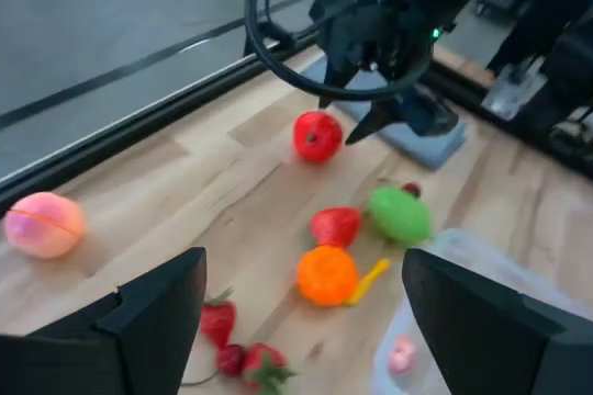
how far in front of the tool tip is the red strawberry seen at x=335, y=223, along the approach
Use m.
0.206 m along the approach axis.

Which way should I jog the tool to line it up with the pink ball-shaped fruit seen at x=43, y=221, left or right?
Left, judging by the image.

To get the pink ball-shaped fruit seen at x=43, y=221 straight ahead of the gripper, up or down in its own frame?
It's down.

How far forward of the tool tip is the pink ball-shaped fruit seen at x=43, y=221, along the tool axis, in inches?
Approx. 5.9 in.

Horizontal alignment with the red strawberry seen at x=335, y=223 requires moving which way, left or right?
Right, judging by the image.

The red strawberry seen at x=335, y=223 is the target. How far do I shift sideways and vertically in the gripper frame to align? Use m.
Move 0.046 m to the right and 0.076 m down.

